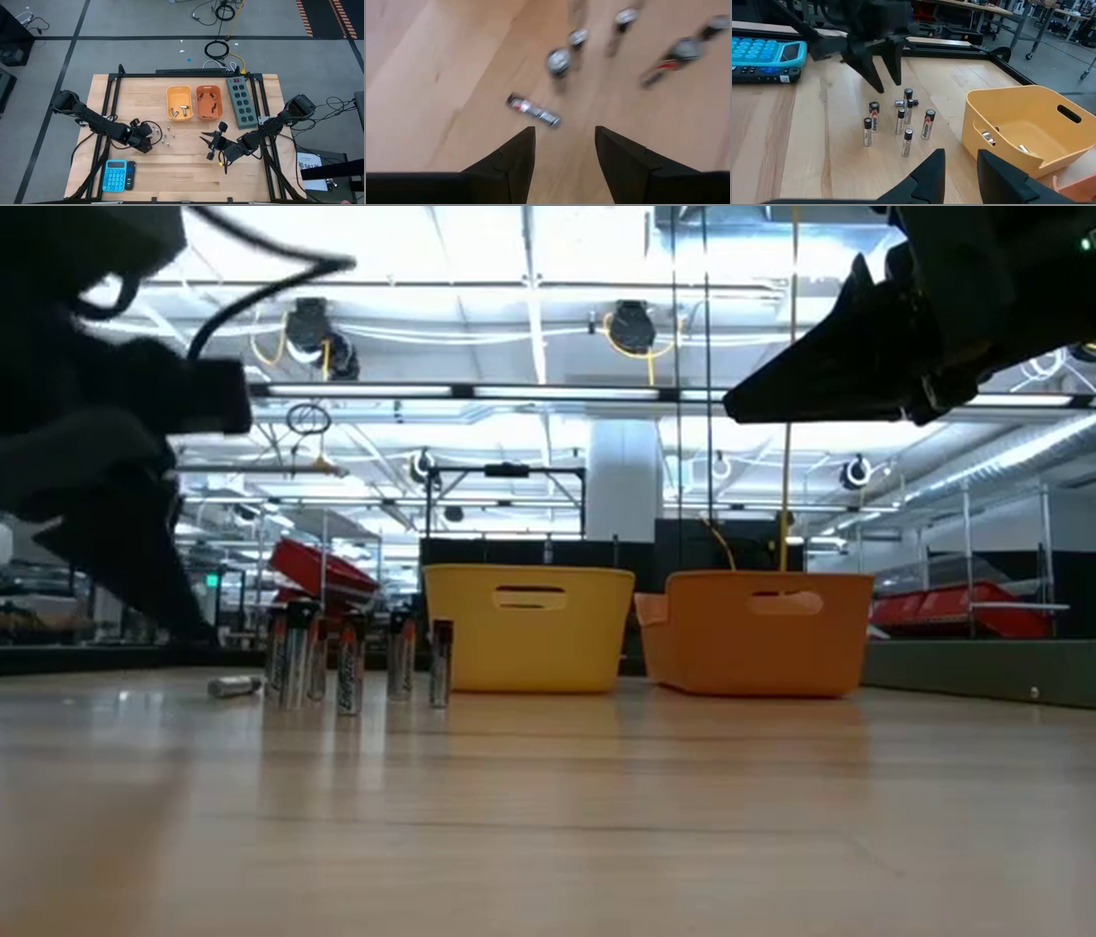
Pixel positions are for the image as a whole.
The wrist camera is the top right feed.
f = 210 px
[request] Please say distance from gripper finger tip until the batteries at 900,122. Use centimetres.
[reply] 22.0
